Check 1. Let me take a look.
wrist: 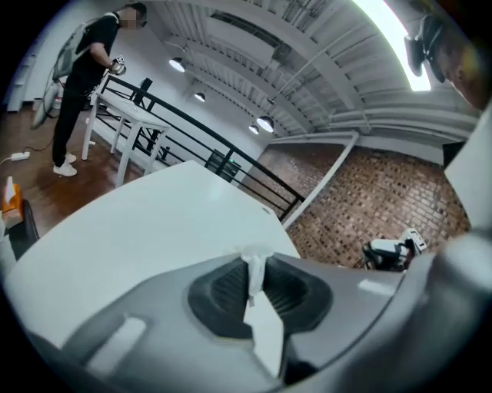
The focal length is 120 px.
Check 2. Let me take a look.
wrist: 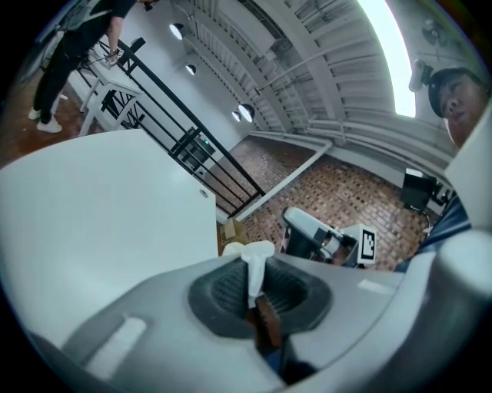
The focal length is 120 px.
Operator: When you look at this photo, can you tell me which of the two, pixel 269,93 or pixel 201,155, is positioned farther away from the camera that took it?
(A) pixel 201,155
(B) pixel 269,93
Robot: A
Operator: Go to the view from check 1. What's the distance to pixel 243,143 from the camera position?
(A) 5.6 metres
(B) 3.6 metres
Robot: A
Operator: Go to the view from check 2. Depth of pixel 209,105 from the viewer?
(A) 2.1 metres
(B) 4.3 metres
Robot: B
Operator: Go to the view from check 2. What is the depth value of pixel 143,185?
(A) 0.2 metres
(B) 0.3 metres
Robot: B
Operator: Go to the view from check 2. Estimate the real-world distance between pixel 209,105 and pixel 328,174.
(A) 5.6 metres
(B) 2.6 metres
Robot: A
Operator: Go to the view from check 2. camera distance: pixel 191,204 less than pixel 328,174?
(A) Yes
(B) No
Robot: A
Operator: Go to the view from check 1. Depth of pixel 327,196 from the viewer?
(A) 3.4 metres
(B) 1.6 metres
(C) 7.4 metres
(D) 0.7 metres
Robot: B
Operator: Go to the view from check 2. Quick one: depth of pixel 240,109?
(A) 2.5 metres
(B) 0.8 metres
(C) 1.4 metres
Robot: A
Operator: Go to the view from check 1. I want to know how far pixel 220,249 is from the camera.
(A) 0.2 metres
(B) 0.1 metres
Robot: A
